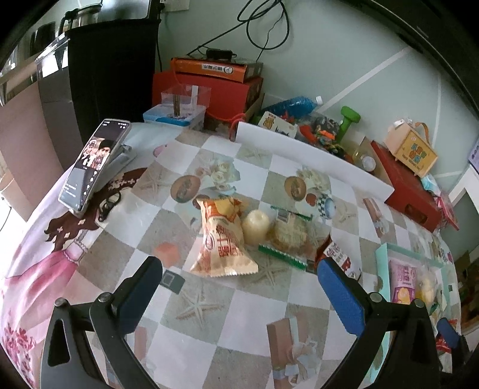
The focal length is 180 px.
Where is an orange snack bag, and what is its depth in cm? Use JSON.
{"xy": [223, 239], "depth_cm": 17.4}
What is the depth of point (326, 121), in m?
0.500
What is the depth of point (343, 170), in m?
0.350
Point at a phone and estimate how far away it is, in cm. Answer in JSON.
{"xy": [94, 165], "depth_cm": 20.9}
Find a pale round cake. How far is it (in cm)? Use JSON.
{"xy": [255, 226], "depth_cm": 20.6}
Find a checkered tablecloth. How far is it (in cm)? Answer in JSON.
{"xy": [239, 305], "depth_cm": 17.4}
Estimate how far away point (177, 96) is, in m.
0.352
